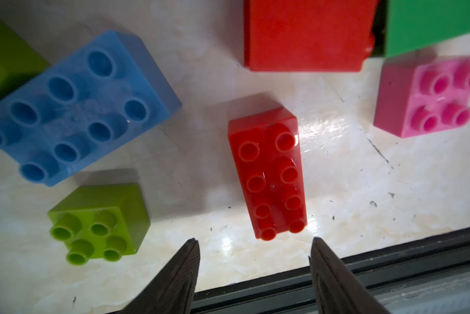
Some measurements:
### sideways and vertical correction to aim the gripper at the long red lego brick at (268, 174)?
Right 0.008 m and up 0.040 m.

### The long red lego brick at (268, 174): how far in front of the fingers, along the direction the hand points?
About 0.009 m.

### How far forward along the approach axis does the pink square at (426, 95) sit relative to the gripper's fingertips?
About 0.021 m.

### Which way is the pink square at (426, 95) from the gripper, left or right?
Right.

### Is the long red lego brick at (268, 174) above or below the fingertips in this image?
Above.

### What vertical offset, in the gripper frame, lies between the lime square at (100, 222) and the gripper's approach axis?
Up 0.024 m.

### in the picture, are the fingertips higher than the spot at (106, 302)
Yes.

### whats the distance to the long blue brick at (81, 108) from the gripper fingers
About 0.095 m.

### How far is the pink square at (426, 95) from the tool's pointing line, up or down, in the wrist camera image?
Up 0.073 m.

